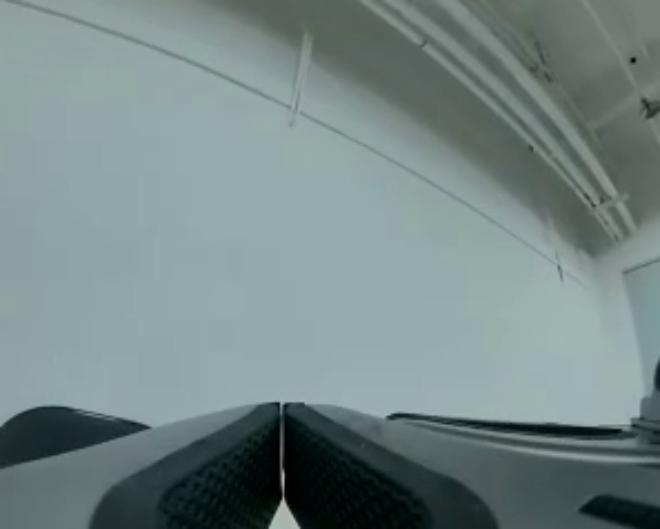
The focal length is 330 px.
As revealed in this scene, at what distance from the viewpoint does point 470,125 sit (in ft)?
6.598

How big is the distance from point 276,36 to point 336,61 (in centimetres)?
31.1

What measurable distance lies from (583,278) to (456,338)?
6.693 feet

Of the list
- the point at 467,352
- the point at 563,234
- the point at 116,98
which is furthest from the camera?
the point at 563,234

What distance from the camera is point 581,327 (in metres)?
2.238

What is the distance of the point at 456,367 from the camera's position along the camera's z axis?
4.200 ft

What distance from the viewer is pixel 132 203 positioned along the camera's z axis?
74.2 cm

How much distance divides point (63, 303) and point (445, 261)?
136.3 centimetres

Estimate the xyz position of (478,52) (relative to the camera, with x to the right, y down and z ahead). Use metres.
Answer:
(0.783, -1.052, 1.473)

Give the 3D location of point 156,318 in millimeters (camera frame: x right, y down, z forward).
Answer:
(-399, 132, 711)

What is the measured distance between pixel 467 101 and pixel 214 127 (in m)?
1.888

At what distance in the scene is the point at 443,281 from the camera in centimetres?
137.8

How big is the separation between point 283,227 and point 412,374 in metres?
0.660

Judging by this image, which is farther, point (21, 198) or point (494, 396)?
point (494, 396)

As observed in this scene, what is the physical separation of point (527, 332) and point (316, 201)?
1.390m

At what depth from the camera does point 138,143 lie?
2.595ft

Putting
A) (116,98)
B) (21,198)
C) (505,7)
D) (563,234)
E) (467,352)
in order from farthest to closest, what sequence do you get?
1. (563,234)
2. (505,7)
3. (467,352)
4. (116,98)
5. (21,198)

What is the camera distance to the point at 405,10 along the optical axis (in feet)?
4.115

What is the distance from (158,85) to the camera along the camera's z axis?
86.9 cm

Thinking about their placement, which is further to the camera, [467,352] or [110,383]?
[467,352]

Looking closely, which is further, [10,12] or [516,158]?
[516,158]

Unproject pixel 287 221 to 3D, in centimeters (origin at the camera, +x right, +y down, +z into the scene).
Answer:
(-12.8, -13.3, 101.1)

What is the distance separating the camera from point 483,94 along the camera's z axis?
1.622m
